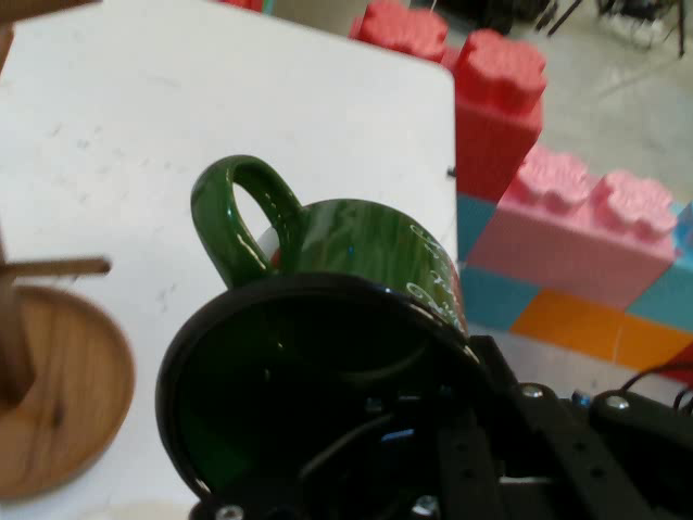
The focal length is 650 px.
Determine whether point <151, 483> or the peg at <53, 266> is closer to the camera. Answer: peg at <53, 266>
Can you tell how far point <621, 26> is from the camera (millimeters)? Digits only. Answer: 2402
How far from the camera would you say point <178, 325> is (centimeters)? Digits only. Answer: 47.9
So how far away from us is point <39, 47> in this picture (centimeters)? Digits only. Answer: 63.5
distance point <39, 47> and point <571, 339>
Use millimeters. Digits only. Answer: 1066
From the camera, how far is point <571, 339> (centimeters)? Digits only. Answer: 131.1
